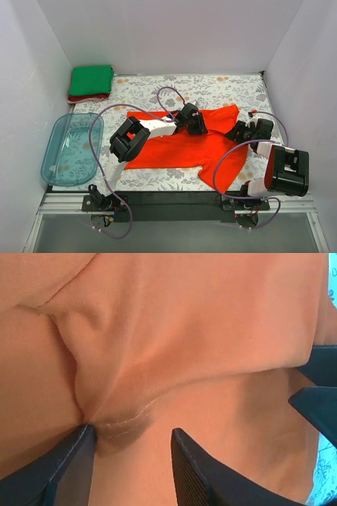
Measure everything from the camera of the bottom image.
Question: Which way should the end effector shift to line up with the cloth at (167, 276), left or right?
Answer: right

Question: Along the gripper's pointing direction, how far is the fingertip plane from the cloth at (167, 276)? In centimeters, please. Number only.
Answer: 4.3

